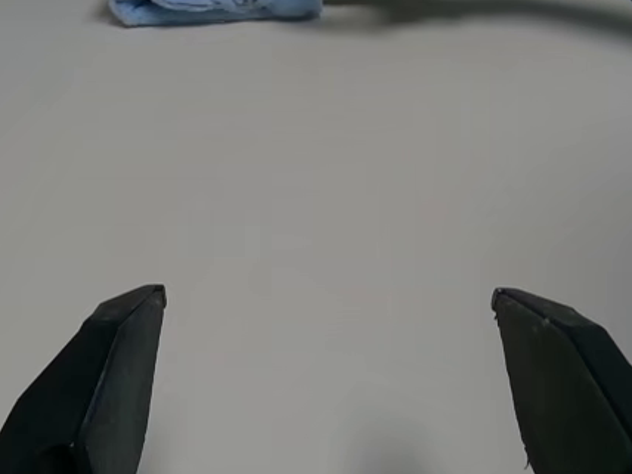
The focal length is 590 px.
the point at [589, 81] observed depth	39.8 centimetres
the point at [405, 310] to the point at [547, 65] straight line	26.3 centimetres
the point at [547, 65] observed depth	41.9 centimetres
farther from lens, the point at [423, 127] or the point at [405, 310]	The point at [423, 127]
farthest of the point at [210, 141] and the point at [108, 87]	The point at [108, 87]
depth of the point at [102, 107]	37.9 centimetres
